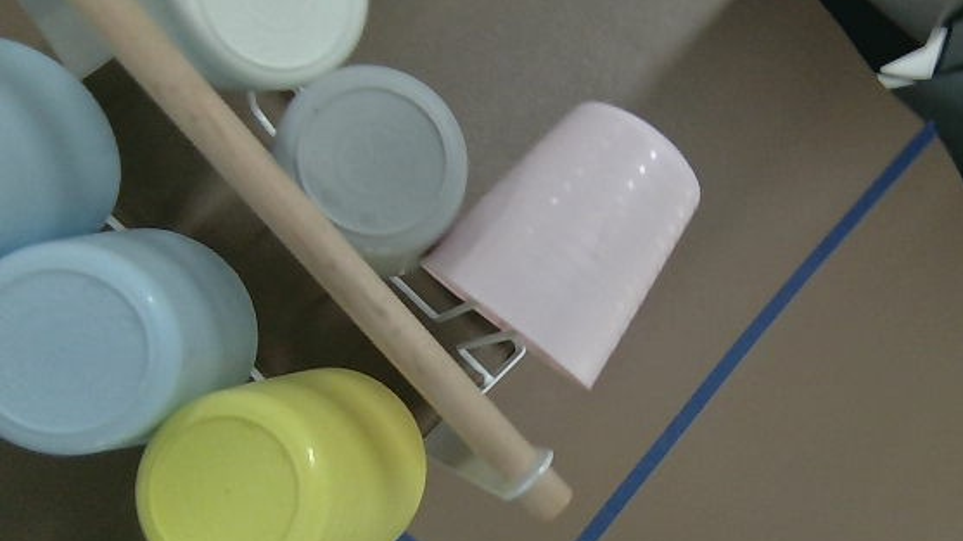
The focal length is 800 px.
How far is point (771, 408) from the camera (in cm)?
46.8
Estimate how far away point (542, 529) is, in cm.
41.9
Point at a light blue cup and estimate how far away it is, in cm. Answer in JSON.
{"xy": [128, 324], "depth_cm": 21.1}
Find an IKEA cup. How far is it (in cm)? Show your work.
Location: (370, 140)
Edges: (316, 82), (447, 227)
Span in pixels = sqrt((447 - 316)**2 + (227 - 82)**2) = 195 px
Physical span ~ 5.6 cm
Distance = focal length * physical span / span in pixels = 800 * 5.6 / 195 = 23.0 cm
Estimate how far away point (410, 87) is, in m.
0.237
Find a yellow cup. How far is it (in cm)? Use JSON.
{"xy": [282, 479], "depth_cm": 22.2}
